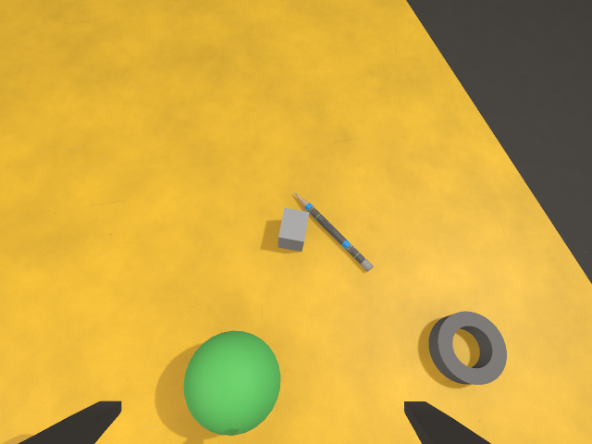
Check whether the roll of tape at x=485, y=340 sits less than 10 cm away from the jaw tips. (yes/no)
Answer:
No
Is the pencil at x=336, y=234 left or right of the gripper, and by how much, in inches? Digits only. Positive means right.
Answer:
2.0
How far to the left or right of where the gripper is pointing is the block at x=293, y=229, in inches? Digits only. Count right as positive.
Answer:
0.5
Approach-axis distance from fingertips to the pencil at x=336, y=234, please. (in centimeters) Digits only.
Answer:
19.9
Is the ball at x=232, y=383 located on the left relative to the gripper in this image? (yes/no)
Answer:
Yes
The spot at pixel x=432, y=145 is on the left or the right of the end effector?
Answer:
right
